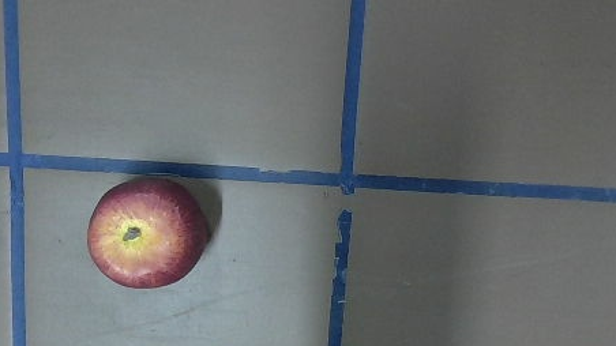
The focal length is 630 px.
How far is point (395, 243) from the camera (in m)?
0.460
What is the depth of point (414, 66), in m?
0.435
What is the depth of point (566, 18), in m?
0.426
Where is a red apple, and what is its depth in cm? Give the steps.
Position in the image: (147, 236)
Endpoints: (90, 252), (203, 214)
Size in the image = √((203 - 90)² + (252 - 214)²) = 119 px
Physical size ≈ 7.6 cm
Distance from the camera = focal length × physical size / size in the image = 630 × 7.6 / 119 = 40.2 cm
